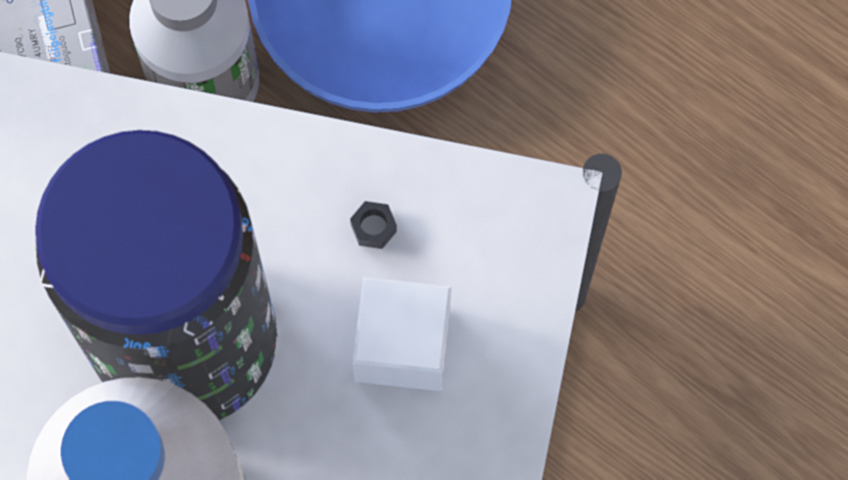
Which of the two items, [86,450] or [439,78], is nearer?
[86,450]

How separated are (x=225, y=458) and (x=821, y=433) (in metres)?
0.405

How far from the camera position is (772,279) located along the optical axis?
3.399ft

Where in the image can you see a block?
(401,334)

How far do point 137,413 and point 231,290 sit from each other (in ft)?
0.208

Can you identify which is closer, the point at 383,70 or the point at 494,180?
the point at 494,180

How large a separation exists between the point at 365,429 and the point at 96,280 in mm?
174

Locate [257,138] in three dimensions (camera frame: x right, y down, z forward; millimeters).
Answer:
(-66, -40, 856)

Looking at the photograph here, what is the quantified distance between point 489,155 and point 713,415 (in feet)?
0.748

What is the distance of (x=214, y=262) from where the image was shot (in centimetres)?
68.2

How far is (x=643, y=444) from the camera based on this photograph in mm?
1013

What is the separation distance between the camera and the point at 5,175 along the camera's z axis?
851 millimetres

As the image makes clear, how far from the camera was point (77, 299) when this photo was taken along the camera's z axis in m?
0.679

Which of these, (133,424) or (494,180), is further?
(494,180)

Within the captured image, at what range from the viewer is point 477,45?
1.048 metres

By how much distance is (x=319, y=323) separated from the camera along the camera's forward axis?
83.5 cm

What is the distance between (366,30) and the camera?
1.067m

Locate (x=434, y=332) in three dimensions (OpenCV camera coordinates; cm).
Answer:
(0.4, 3.4, 80.0)
